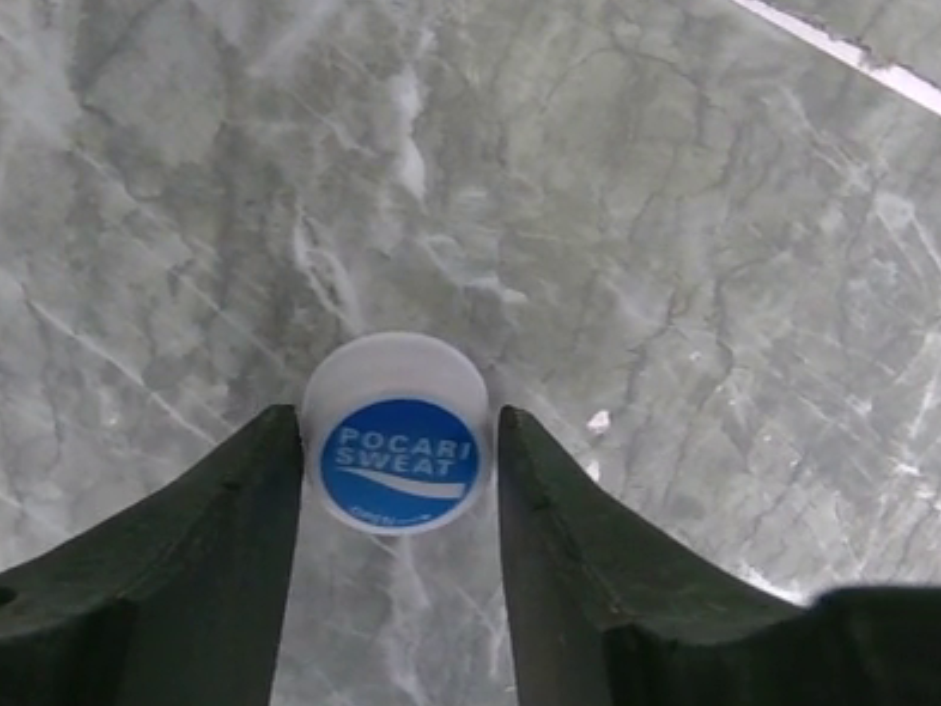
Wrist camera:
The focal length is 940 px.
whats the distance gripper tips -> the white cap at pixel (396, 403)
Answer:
Approximately 0.5 in
